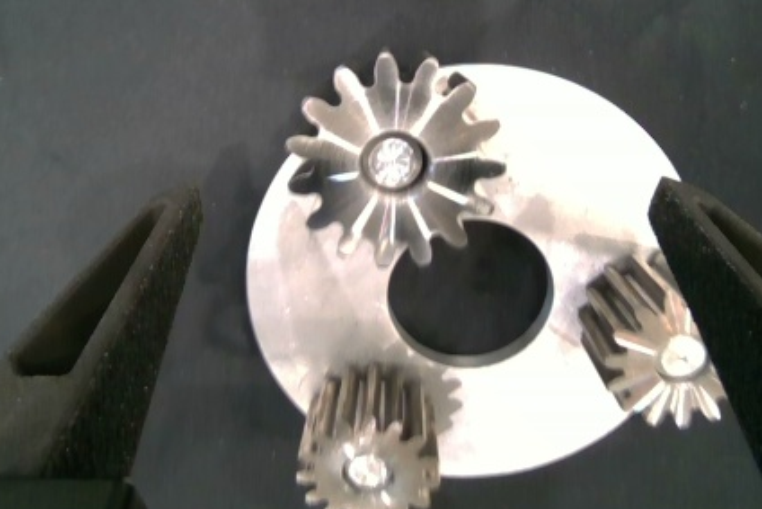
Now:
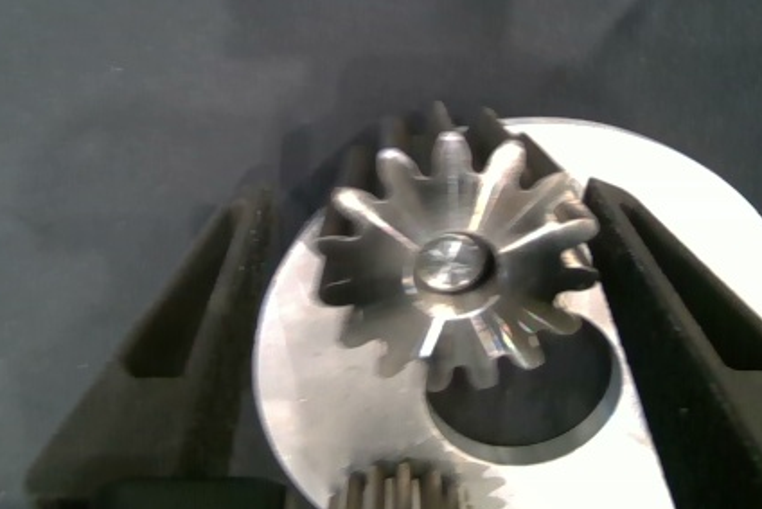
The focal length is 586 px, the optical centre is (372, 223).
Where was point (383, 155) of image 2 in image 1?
[337, 73]
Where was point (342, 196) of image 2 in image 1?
[306, 104]
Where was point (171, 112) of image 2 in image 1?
[179, 66]
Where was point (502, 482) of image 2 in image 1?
[458, 384]
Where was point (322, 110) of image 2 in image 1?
[299, 62]
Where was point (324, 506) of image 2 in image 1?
[305, 409]
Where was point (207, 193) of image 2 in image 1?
[208, 133]
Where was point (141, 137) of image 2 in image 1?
[155, 88]
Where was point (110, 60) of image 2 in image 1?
[132, 25]
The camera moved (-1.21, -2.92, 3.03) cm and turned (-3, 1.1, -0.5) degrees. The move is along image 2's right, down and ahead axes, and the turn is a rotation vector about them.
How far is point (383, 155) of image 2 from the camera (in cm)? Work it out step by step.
Match in image 1: (337, 73)
Lens distortion: small
Without the rotation = (337, 73) rotated by (3, -1.1, 0.5) degrees = (327, 39)
Disparity in y = 39 - 155 = -116 px
Pixels from centre = 39 - 223 = -184 px
Depth = (focal length × move down - pixels from centre × move ahead) / disparity = (586 × (-2.92) - (-184) × 3.03) / (-116) = (-1711.12 - (-557.52)) / (-116) = -1153.6 / (-116) = 9.9 cm
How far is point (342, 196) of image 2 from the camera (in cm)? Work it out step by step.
Match in image 1: (306, 104)
Lens distortion: small
Without the rotation = (306, 104) rotated by (3, -1.1, 0.5) degrees = (295, 71)
Disparity in y = 71 - 196 = -125 px
Pixels from centre = 71 - 223 = -152 px
Depth = (focal length × move down - pixels from centre × move ahead) / disparity = (586 × (-2.92) - (-152) × 3.03) / (-125) = (-1711.12 - (-460.56)) / (-125) = -1250.56 / (-125) = 10.0 cm
